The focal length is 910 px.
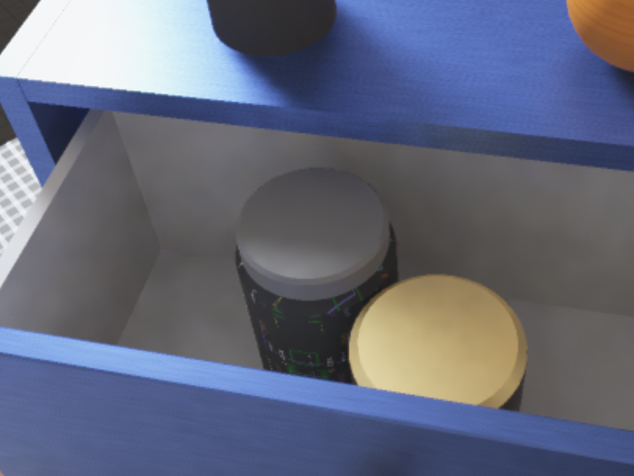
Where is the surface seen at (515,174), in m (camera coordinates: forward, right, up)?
(0.440, 0.097, 0.031)

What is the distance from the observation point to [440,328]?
0.381 meters

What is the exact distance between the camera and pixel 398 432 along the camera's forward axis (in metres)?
0.318

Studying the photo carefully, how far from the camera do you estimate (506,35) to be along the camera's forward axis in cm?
41.1

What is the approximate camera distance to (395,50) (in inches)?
16.17

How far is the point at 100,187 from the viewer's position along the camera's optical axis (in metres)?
0.480

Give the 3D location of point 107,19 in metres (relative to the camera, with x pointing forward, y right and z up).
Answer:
(0.445, -0.101, 0.106)

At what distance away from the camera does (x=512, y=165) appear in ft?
1.428

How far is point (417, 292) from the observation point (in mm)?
394

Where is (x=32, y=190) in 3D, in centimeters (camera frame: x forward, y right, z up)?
(87.5, -26.6, 4.5)

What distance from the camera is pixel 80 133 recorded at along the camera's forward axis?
0.462 meters

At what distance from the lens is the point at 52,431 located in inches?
15.45
